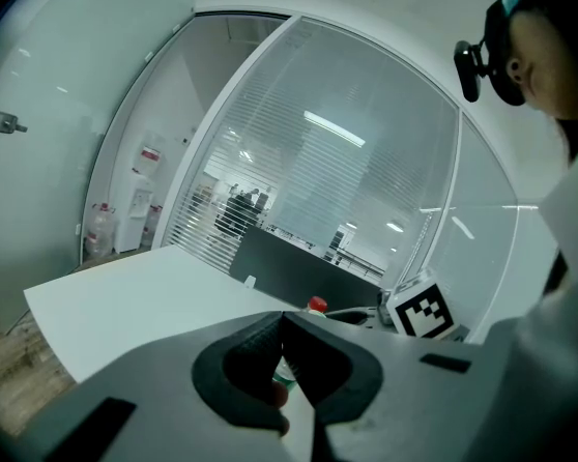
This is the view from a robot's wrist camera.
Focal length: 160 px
**Is pixel column 140, row 235 or pixel column 177, row 185 the nearer one?
[A] pixel column 177, row 185
[B] pixel column 140, row 235**
[A] pixel column 177, row 185

**How distant is pixel column 177, row 185 from pixel column 233, row 256?
[A] 0.149 m
[B] 0.249 m
[C] 0.416 m**
[C] 0.416 m

**How far away does pixel column 400, row 202 sit from the point where this was shot?
[A] 1.214 m
[B] 0.687 m
[C] 0.389 m**
[B] 0.687 m

**Depth reading at pixel column 396, row 116?
[A] 0.632 m
[B] 1.335 m**
[A] 0.632 m

**Along the viewing direction, how far away is pixel column 233, row 256?
[A] 0.366 m
[B] 2.153 m
[C] 1.193 m
[D] 0.661 m**
[D] 0.661 m

**Along the viewing direction, how far away is pixel column 212, row 163?
[A] 0.646 m
[B] 0.905 m**
[A] 0.646 m

**distance from camera to pixel column 359, row 219?
[A] 0.339 m
[B] 0.701 m**
[B] 0.701 m

